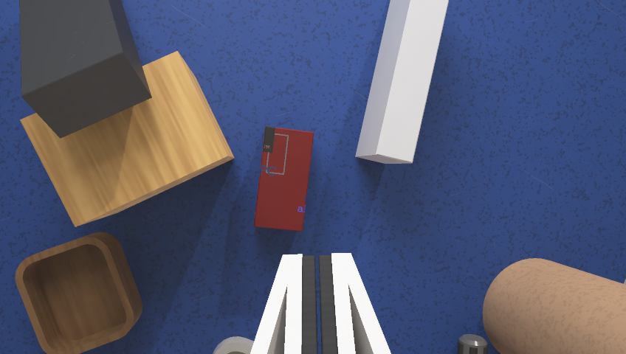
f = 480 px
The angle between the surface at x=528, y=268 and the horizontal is 90 deg.
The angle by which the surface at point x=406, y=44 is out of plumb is 90 deg.
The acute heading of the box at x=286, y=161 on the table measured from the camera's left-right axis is 83 deg.
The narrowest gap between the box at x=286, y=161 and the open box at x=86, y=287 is 113 mm.
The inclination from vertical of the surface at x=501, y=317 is 0 deg.
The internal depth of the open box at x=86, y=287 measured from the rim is 25 mm.
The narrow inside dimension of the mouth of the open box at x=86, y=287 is 63 mm.
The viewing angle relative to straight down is 7 deg.
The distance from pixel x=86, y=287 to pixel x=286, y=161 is 199 mm.
